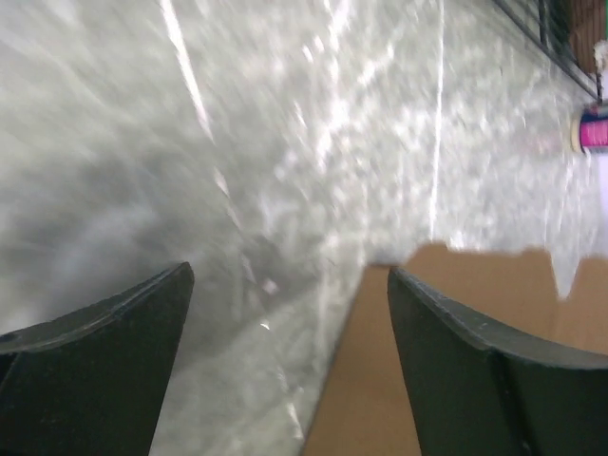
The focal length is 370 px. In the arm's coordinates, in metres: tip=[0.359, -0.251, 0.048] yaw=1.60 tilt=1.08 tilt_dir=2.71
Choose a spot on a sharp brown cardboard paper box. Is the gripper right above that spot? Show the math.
Sharp brown cardboard paper box: at (364, 418)
Where the gripper would land: (246, 269)
Error right in the image: about 0.052 m
Error up in the image: about -0.074 m
Image right, in the arm's axes = (cos(yaw), sin(yaw)) = (cos(1.60), sin(1.60)) = (-0.029, 1.000)
Image up, in the arm's axes = (-sin(yaw), cos(yaw)) = (-1.000, -0.029)
Move = error right * image right + error up * image up = 0.052 * (-0.029, 1.000) + (-0.074) * (-1.000, -0.029) = (0.072, 0.054) m
Target = tip + move = (0.359, -0.251) + (0.072, 0.054) = (0.431, -0.197) m
Distance to move = sqrt(0.072^2 + 0.054^2) = 0.090 m
Lined up (within 0.02 m)? 0.090 >= 0.02, so no
